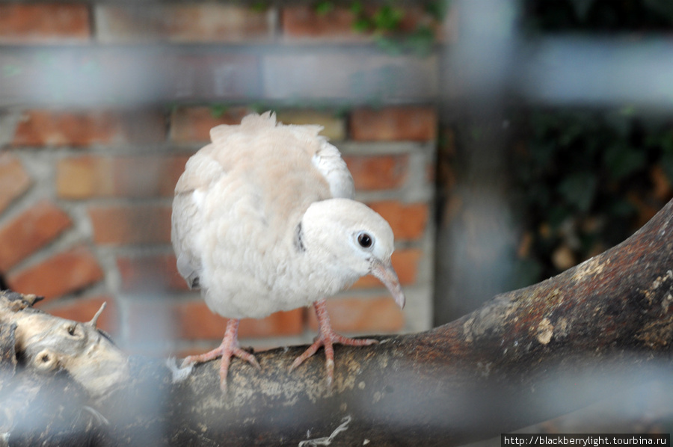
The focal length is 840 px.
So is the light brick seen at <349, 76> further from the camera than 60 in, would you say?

no

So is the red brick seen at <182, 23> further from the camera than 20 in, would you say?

yes

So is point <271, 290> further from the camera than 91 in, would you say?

no

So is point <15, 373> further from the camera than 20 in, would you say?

yes

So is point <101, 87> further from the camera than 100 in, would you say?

no

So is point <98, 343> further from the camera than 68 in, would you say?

no

